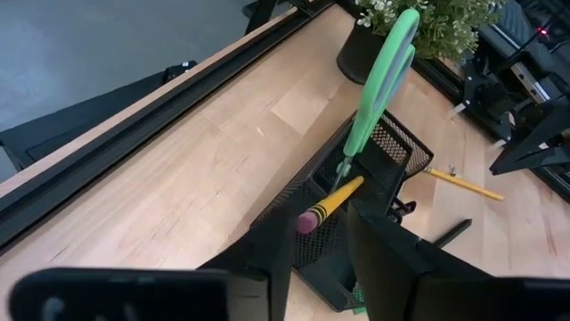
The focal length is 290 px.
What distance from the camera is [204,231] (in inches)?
8.86

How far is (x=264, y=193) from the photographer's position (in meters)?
0.267

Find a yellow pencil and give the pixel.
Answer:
(343,191)

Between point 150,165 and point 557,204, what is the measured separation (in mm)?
730

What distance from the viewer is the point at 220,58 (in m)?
0.304

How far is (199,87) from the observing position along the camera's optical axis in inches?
10.91

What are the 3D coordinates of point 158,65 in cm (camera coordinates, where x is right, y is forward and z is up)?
(-57.3, 127.4, 43.6)

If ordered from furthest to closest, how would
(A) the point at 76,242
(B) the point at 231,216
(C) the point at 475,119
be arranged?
(C) the point at 475,119, (B) the point at 231,216, (A) the point at 76,242

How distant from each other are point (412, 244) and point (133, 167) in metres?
0.214

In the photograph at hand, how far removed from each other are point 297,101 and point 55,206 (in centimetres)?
25.6

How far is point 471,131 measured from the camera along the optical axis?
0.543 meters

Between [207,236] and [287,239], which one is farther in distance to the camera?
[207,236]

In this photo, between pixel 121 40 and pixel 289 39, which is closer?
pixel 289 39

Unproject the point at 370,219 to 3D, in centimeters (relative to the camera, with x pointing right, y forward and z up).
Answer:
(2.5, 8.6, -1.7)

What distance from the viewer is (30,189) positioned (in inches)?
6.67

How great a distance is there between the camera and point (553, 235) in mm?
494

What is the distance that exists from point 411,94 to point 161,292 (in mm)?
542

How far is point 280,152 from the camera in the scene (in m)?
0.302
